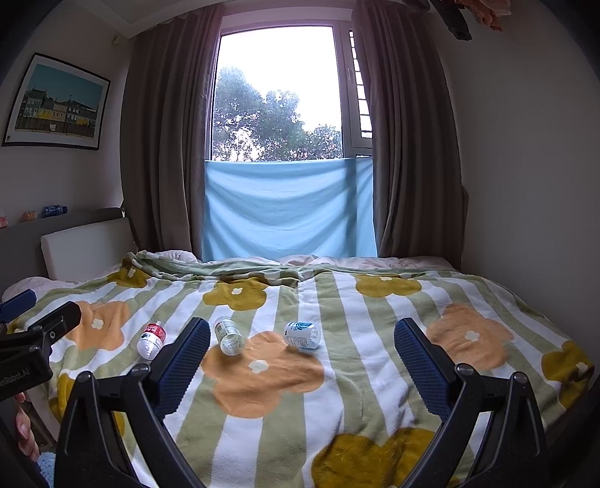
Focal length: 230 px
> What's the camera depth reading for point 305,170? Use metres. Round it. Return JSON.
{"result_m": 1.32}
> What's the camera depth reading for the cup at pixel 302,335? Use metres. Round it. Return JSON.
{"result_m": 0.52}
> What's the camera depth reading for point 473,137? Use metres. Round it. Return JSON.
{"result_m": 0.88}
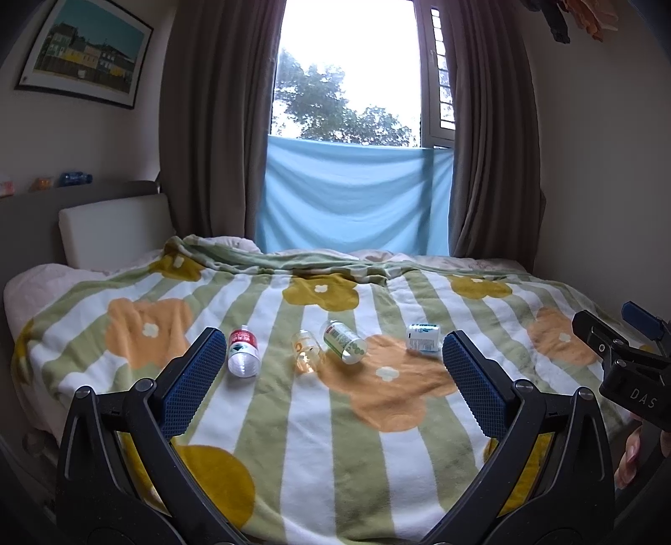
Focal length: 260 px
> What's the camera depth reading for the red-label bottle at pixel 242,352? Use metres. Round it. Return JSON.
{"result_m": 0.44}
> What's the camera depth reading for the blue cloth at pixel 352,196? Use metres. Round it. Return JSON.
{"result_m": 1.36}
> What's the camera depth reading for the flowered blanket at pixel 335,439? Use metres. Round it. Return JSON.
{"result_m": 0.32}
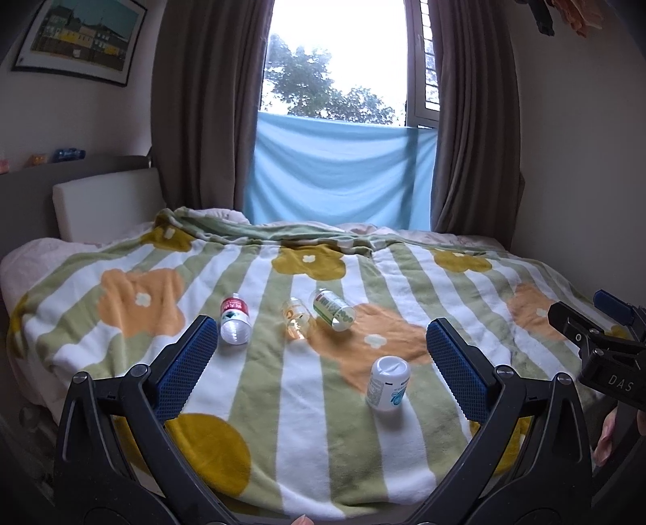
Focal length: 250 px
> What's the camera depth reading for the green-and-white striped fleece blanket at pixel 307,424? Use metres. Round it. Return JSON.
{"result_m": 0.29}
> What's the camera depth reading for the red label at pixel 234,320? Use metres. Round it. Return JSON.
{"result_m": 0.44}
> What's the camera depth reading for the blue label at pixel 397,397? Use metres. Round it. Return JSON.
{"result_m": 0.32}
